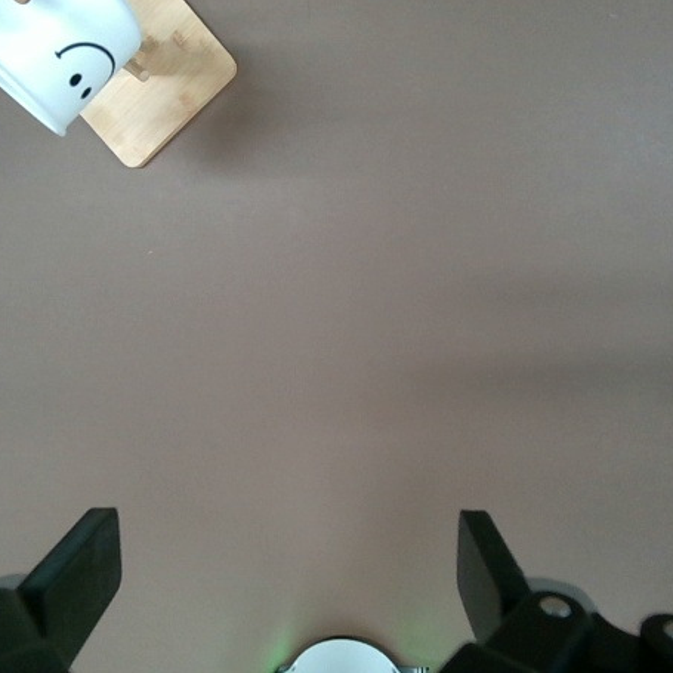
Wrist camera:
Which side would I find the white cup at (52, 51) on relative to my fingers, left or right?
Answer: left
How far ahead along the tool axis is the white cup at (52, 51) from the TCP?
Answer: about 18.5 cm
